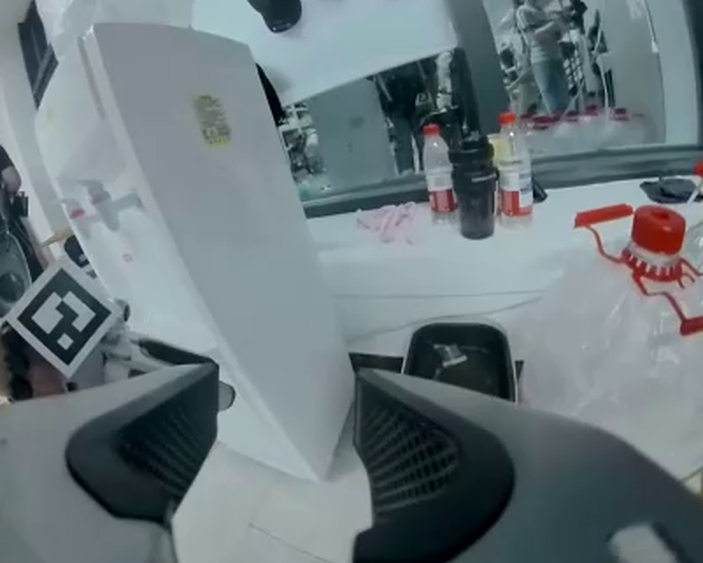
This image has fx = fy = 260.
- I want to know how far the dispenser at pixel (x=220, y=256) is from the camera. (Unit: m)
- Around 0.285 metres
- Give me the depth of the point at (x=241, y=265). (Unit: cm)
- Around 32.0 centimetres
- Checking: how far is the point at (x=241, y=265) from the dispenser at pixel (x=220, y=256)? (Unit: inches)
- Around 1.5 inches
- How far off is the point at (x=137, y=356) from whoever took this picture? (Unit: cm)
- Around 18.1 centimetres
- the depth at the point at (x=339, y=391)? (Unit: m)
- Around 0.625 metres
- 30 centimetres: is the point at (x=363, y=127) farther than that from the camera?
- Yes
